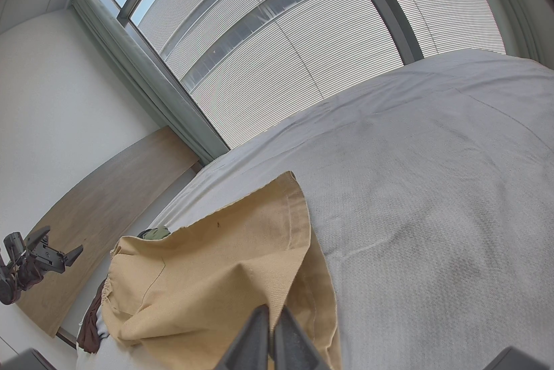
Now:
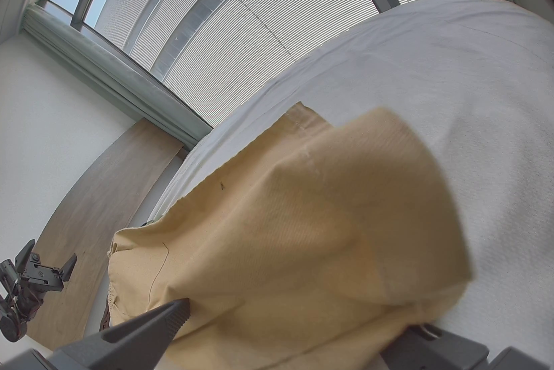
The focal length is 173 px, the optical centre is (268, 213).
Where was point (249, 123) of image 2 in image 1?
[258, 162]
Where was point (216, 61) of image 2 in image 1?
[244, 88]
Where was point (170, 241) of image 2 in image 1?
[167, 260]
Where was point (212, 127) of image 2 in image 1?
[229, 148]
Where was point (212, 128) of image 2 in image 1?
[229, 149]
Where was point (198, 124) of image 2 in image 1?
[217, 143]
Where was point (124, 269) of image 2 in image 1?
[123, 271]
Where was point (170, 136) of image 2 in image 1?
[189, 149]
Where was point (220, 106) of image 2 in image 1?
[240, 128]
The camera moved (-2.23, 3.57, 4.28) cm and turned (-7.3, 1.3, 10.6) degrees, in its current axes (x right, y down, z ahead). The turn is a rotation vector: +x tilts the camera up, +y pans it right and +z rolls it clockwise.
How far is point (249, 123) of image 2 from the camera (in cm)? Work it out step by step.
Match in image 1: (258, 162)
Lens distortion: too large to triangulate
Estimated depth ≈ 40.3 cm
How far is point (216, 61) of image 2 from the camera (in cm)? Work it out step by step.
Match in image 1: (244, 88)
Lens distortion: too large to triangulate
Estimated depth ≈ 81.7 cm
